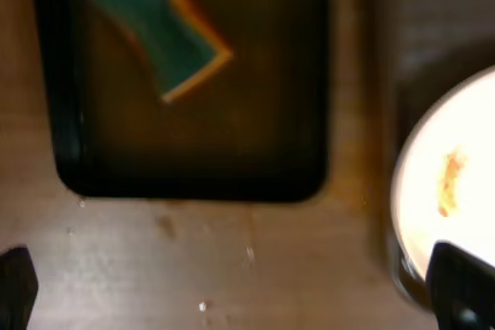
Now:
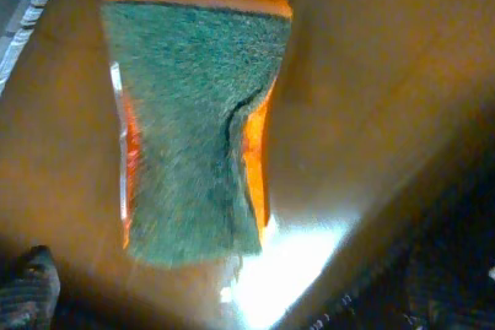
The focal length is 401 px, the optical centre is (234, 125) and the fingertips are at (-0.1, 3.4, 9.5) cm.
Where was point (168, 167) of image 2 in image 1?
[146, 39]
